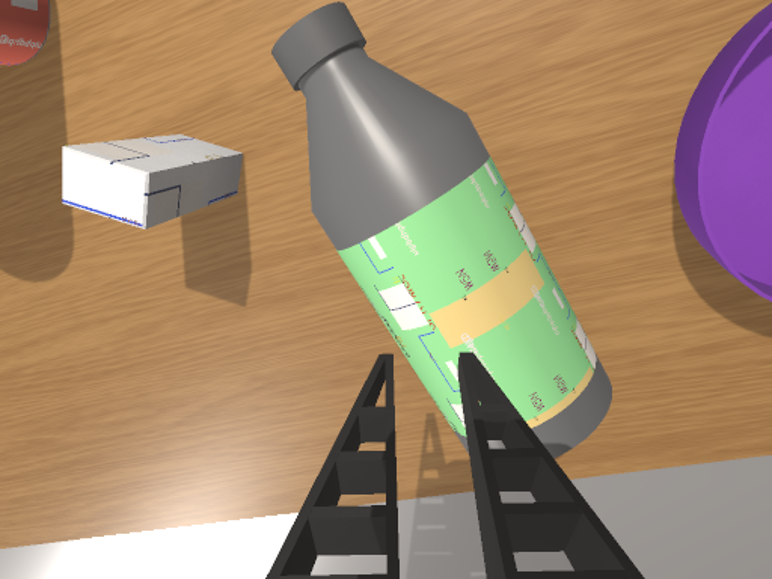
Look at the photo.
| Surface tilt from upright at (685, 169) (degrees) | 4 |
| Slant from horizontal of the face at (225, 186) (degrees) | 90 |
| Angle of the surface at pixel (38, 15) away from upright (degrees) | 0 |
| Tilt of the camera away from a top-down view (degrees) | 23 |
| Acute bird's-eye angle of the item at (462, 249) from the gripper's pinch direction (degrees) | 59 |
